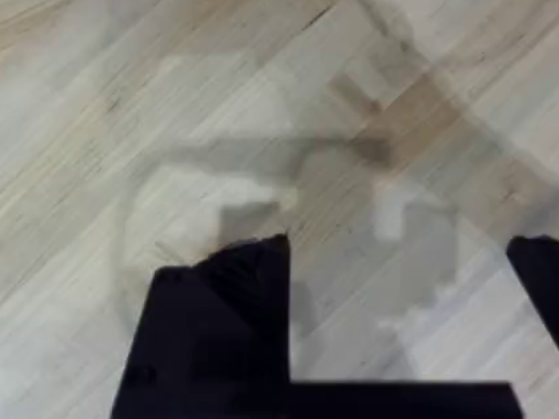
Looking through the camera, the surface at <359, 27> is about 389 mm away.
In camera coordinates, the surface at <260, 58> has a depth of 387 mm.
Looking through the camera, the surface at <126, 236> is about 385 mm away.
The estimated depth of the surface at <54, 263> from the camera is 383 mm.
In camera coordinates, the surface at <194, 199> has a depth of 386 mm.
